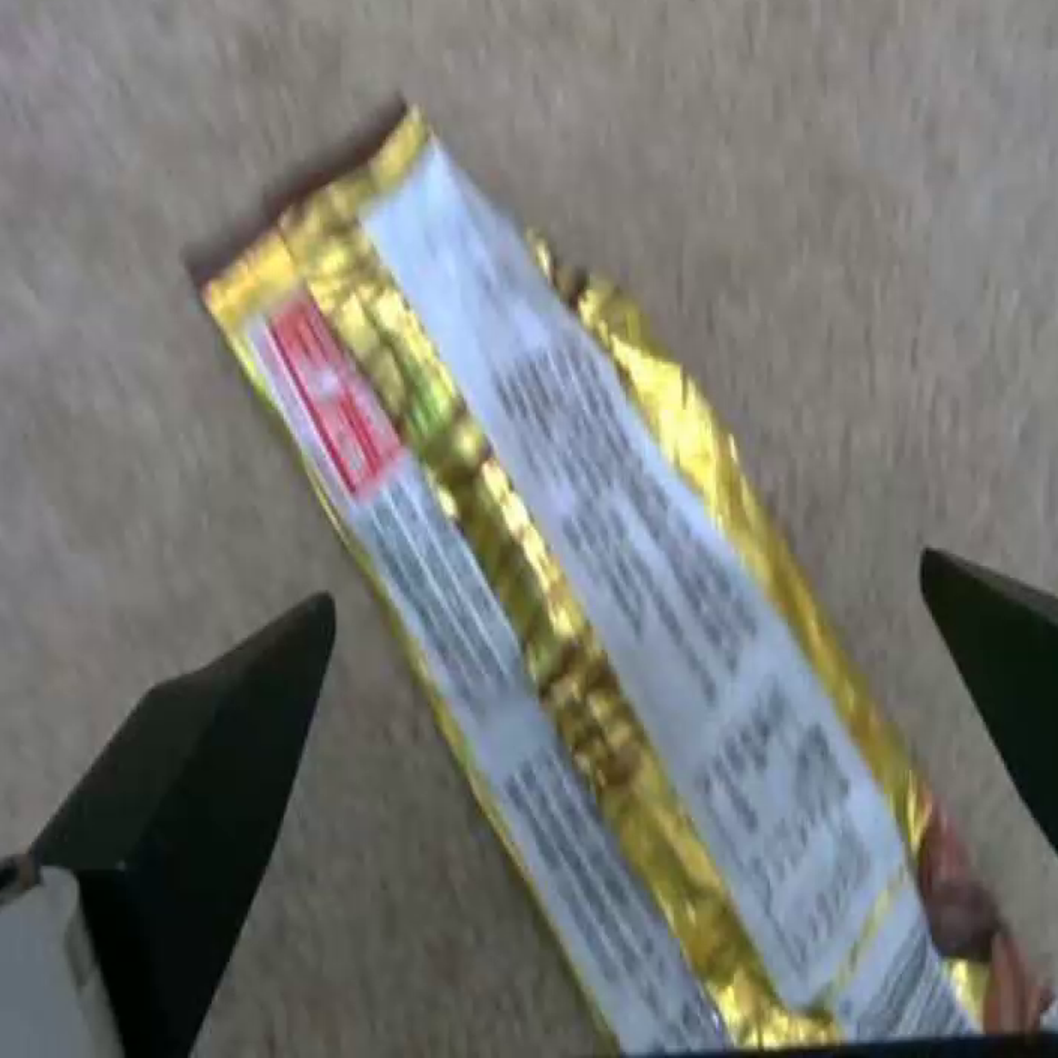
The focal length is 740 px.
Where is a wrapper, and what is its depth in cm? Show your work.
Position in the image: (589, 637)
Endpoints: (435, 714), (775, 525)
Size in pixels = sqrt((775 - 435)^2 + (714 - 525)^2) = 389 px
Real size ≈ 7.5 cm
Depth = focal length * real size / size in pixels = 740 * 7.5 / 389 = 14.3 cm
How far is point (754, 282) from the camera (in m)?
0.167
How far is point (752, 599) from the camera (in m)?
0.153
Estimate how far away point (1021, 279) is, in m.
0.178
